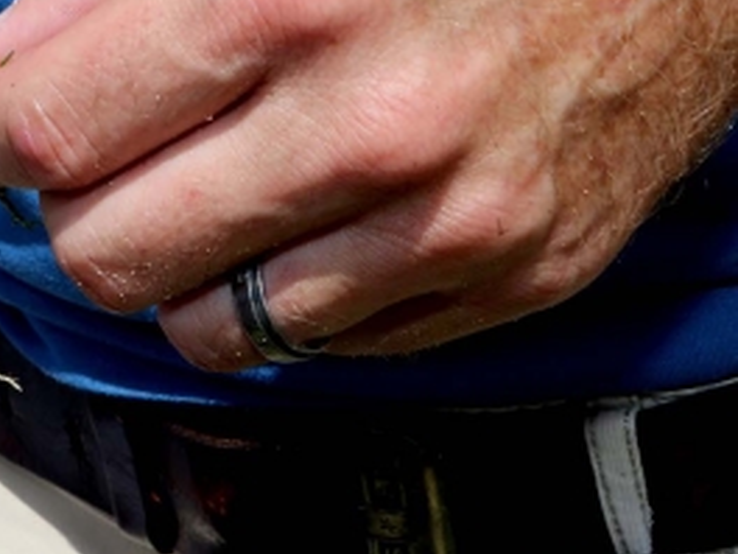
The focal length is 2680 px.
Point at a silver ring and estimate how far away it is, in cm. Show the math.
Pixel: (261, 320)
Opposite edges: (233, 272), (292, 362)
Size in pixels = √((292 − 233)² + (362 − 272)²) = 108 px
Actual size ≈ 2.4 cm
Depth = focal length × actual size ÷ size in pixels = 2680 × 2.4 ÷ 108 = 59.6 cm
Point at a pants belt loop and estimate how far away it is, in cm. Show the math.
Pixel: (621, 477)
Opposite edges: (608, 407), (633, 552)
Size in pixels = √((633 − 608)² + (552 − 407)²) = 147 px
Actual size ≈ 3.7 cm
Depth = focal length × actual size ÷ size in pixels = 2680 × 3.7 ÷ 147 = 67.5 cm
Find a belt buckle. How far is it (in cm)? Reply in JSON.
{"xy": [401, 538], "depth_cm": 68.2}
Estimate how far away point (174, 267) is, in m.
0.608
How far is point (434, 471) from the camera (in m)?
0.674
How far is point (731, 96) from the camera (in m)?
0.604
